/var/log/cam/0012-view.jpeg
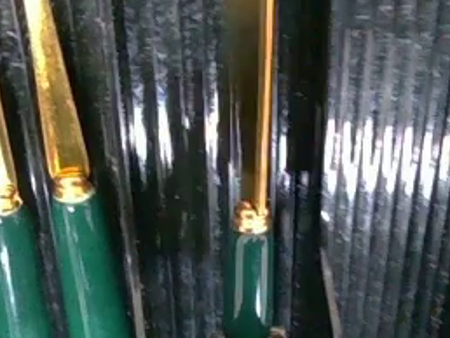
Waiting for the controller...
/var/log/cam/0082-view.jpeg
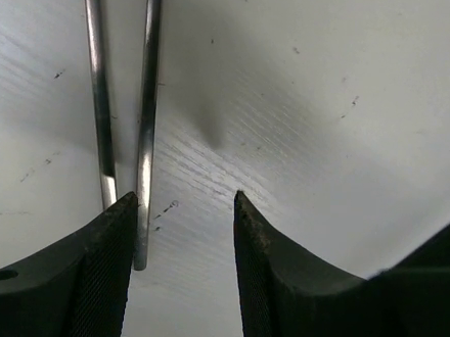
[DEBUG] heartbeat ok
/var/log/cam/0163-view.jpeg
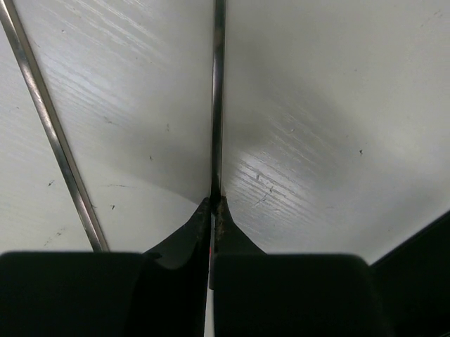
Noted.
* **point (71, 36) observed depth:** 101 millimeters
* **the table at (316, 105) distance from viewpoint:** 122 millimeters
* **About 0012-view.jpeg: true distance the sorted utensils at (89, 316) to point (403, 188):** 80 millimeters
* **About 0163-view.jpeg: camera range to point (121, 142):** 126 millimeters
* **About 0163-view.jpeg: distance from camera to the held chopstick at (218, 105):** 119 millimeters
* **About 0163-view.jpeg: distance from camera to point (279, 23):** 103 millimeters
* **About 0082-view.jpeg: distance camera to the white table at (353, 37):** 147 millimeters
